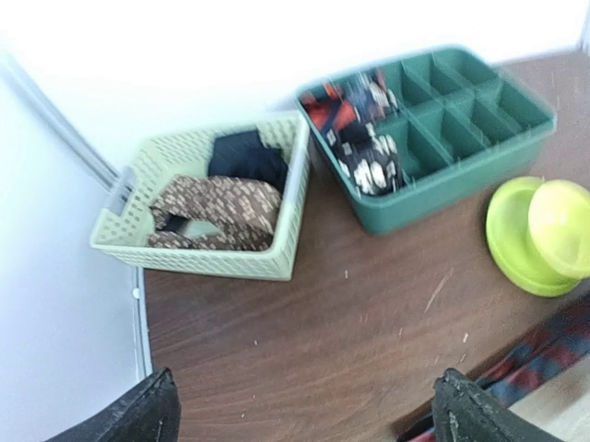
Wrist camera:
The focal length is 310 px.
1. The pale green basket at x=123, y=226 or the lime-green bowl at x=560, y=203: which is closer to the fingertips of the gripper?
lime-green bowl
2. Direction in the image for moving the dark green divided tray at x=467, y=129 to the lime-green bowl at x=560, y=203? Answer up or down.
down
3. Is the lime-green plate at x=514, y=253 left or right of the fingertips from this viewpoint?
right
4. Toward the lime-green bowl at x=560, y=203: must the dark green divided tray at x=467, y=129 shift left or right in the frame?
right
